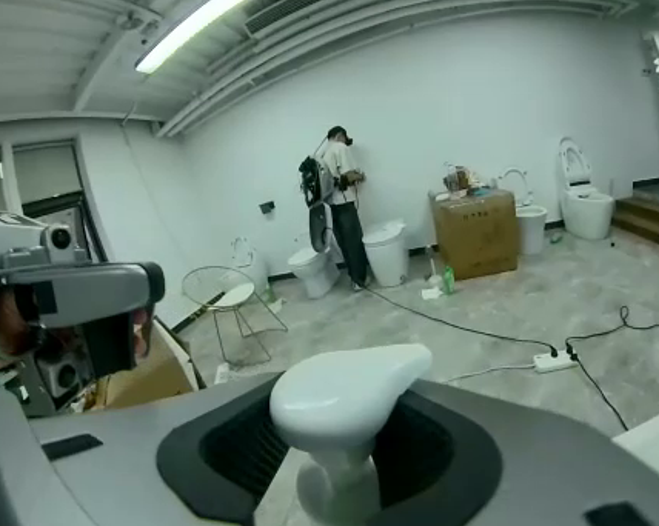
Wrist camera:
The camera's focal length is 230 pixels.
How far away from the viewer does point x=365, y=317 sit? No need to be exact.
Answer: The camera is 174 cm from point x=365, y=317.
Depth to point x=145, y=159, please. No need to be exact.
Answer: Roughly 229 cm from the viewpoint.
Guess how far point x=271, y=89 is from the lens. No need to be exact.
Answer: Its depth is about 230 cm.
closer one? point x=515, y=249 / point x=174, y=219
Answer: point x=515, y=249
